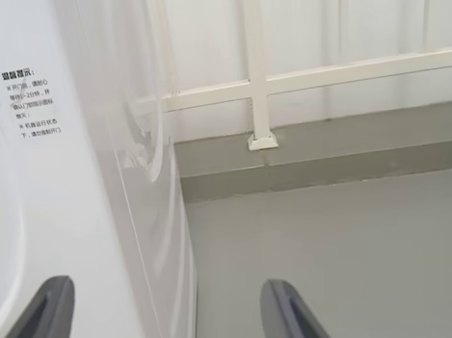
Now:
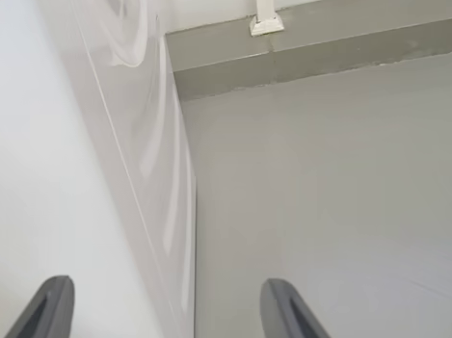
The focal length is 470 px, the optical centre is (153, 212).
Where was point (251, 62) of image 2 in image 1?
[248, 173]
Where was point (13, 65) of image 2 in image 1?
[68, 189]
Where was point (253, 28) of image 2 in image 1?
[251, 144]
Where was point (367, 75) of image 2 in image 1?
[353, 189]
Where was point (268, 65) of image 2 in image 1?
[264, 175]
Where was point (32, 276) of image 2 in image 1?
out of view
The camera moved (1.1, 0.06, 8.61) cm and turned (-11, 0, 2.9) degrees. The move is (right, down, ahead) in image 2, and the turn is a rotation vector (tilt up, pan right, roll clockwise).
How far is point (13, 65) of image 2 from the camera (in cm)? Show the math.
Match in image 1: (68, 189)
Lens distortion: small
With the camera's turn undone = (68, 189) rotated by (11, 0, -2.9) degrees = (62, 101)
Disparity in x = 62 - 13 = 49 px
Pixels from centre = 62 - 153 = -91 px
Depth = (focal length * move right - pixels from centre * move ahead) / disparity = (470 * 1.1 - (-91) * 8.61) / 49 = (517 - (-783.51)) / 49 = 1300.51 / 49 = 26.5 cm
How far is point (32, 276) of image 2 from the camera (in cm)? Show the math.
Match in image 1: out of view, so can't triangulate
Depth by eye: about 36.9 cm
